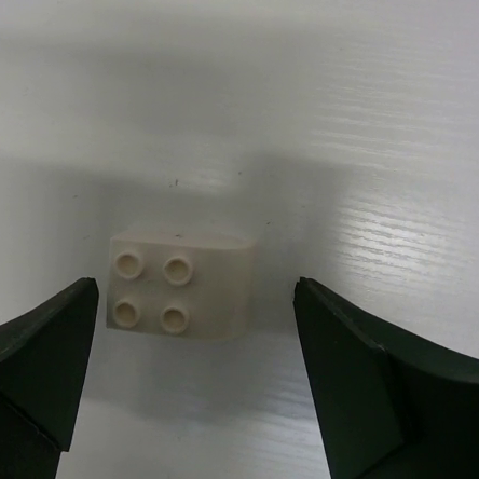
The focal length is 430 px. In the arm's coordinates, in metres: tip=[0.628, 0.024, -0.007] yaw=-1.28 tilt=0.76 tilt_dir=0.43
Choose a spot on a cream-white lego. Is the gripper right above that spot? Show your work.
Cream-white lego: at (179, 283)
Going straight down, the gripper lands at: (195, 287)
Error right in the picture ≈ -0.003 m
Error up in the picture ≈ 0.005 m
Picture right, in the arm's axes = (cos(yaw), sin(yaw)) = (cos(-1.28), sin(-1.28)) = (0.287, -0.958)
Picture up, in the arm's axes = (-sin(yaw), cos(yaw)) = (0.958, 0.287)
Move = error right × picture right + error up × picture up = -0.003 × (0.287, -0.958) + 0.005 × (0.958, 0.287) = (0.004, 0.004) m
Goal = tip + move = (0.628, 0.024) + (0.004, 0.004) = (0.632, 0.028) m
Length of the move = √(0.004² + 0.004²) = 0.006 m
Lined up (within 0.02 m)? 0.006 < 0.02, so yes
